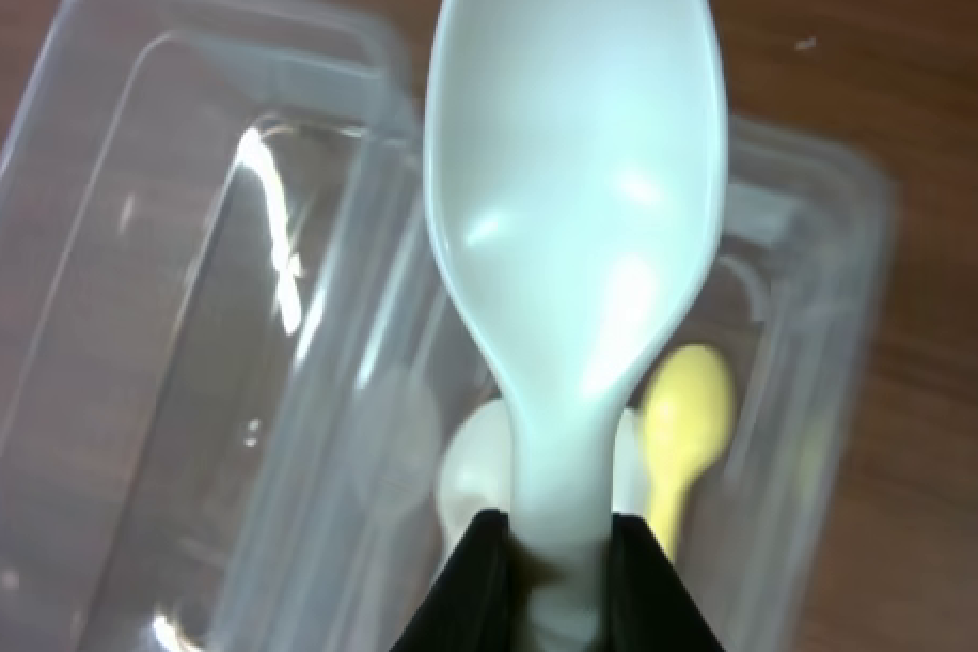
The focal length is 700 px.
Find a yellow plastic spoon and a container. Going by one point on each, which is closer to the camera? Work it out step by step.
Yellow plastic spoon: pixel (686, 400), depth ~ 26.9 cm
Container: pixel (203, 338), depth ~ 32.0 cm
Comparison: 26.9 < 32.0
Answer: yellow plastic spoon
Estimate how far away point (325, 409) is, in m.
0.306
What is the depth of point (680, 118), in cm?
10.7
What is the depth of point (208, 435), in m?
0.313
